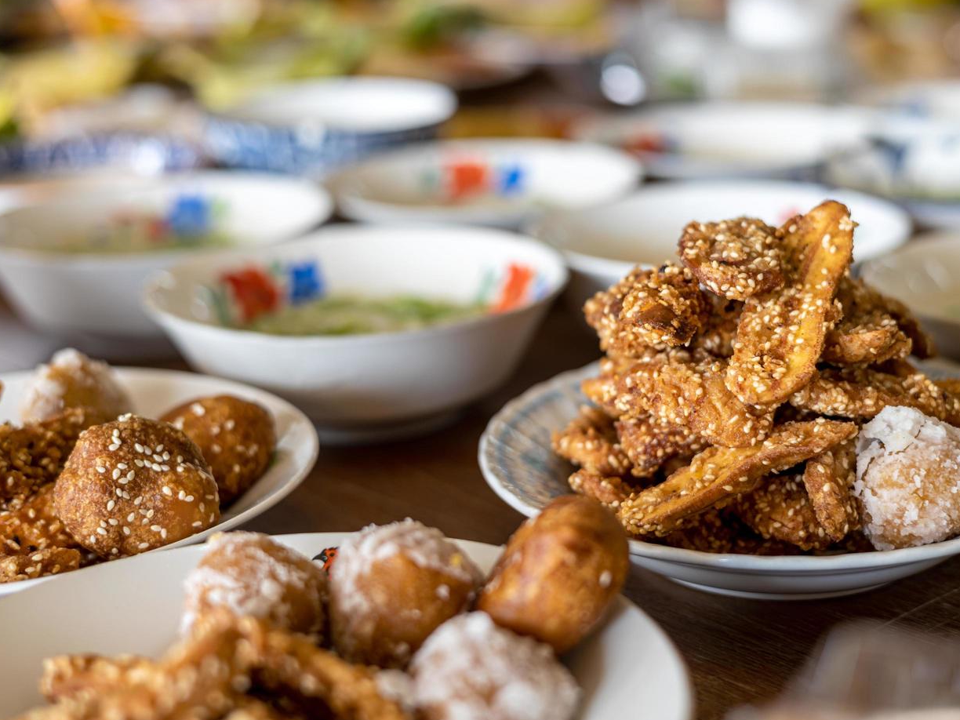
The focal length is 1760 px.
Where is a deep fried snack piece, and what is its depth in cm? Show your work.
Location: (726, 474)
Edge pixels: (623, 521), (851, 424)
Apparent size = sqrt((851 - 623)^2 + (521 - 424)^2) = 248 px
Actual size: about 7.7 cm
Distance = focal length * actual size / apparent size = 1760 * 7.7 / 248 = 54.6 cm
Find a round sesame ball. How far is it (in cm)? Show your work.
Location: (135, 487)
Edge pixels: (56, 493), (215, 482)
Apparent size = sqrt((215 - 56)^2 + (493 - 482)^2) = 159 px
Actual size: about 5.0 cm
Distance = focal length * actual size / apparent size = 1760 * 5.0 / 159 = 55.3 cm
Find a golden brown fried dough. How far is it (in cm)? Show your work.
Location: (558, 572)
Edge pixels: (511, 629), (610, 511)
Apparent size = sqrt((610 - 511)^2 + (629 - 511)^2) = 154 px
Actual size: about 4.2 cm
Distance = focal length * actual size / apparent size = 1760 * 4.2 / 154 = 48.0 cm
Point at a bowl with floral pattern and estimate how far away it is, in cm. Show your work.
Location: (365, 319)
Edge pixels: (165, 326), (542, 315)
Apparent size = sqrt((542 - 165)^2 + (326 - 315)^2) = 377 px
Actual size: about 16.1 cm
Distance = focal length * actual size / apparent size = 1760 * 16.1 / 377 = 75.2 cm
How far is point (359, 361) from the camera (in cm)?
67.1
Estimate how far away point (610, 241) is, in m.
0.84
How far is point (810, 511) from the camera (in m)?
0.55
